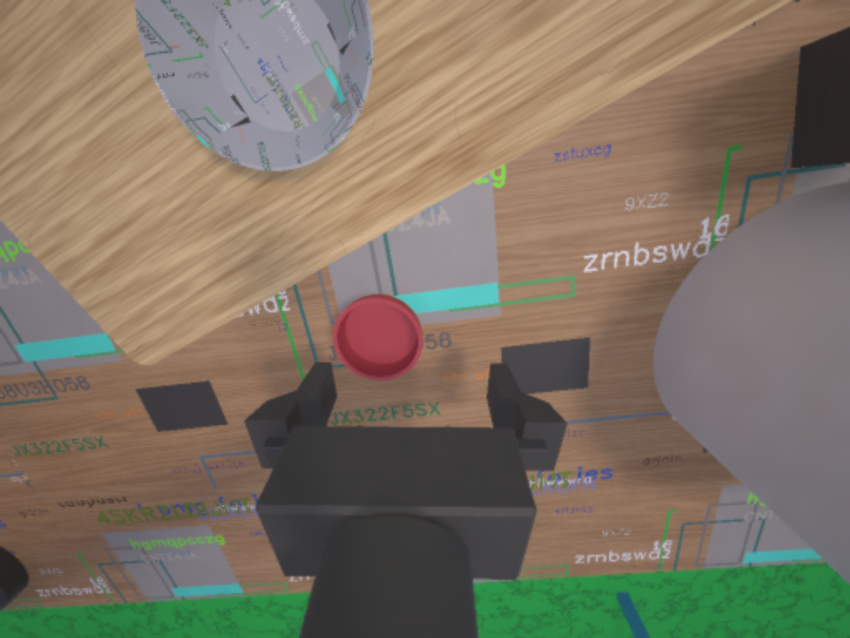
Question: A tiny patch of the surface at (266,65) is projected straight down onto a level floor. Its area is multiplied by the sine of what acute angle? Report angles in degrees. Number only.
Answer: 90

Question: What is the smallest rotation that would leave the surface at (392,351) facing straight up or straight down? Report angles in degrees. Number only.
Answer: 1

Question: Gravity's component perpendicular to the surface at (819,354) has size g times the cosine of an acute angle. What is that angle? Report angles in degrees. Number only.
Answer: 90

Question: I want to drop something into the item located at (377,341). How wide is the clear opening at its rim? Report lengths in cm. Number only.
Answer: 4.9

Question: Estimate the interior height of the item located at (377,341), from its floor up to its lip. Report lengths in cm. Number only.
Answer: 1.4

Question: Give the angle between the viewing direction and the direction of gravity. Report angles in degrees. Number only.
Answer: 21

